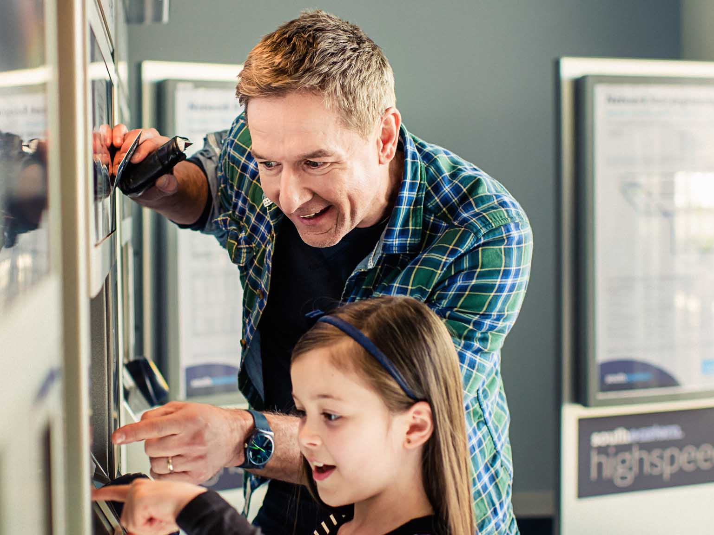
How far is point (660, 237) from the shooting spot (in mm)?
3484

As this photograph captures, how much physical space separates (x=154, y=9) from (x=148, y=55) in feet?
1.91

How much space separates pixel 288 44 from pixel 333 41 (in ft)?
0.21

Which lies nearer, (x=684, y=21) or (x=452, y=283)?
(x=452, y=283)

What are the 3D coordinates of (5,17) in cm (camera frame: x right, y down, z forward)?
(-22, -15, 48)

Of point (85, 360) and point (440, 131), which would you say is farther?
point (440, 131)

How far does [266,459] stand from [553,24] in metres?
3.38

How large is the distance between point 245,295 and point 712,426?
9.15ft

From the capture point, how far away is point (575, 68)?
3.25 metres

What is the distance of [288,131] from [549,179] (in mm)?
3087

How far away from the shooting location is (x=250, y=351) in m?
1.38

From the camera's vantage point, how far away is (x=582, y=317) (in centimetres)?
333

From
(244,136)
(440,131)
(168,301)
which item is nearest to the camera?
(244,136)

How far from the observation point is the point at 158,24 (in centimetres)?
351

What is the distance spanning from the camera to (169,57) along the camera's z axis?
3541 mm

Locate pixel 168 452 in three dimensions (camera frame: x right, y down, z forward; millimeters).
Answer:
(-226, 222, 952)

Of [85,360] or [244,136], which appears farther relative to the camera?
[244,136]

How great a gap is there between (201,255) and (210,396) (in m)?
0.58

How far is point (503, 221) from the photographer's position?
1319 millimetres

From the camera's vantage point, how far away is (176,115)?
3.18m

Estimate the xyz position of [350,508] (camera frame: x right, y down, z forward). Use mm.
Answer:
(-10, 335, 1140)

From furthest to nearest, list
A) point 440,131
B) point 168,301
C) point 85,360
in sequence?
point 440,131 → point 168,301 → point 85,360

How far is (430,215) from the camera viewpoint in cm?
131
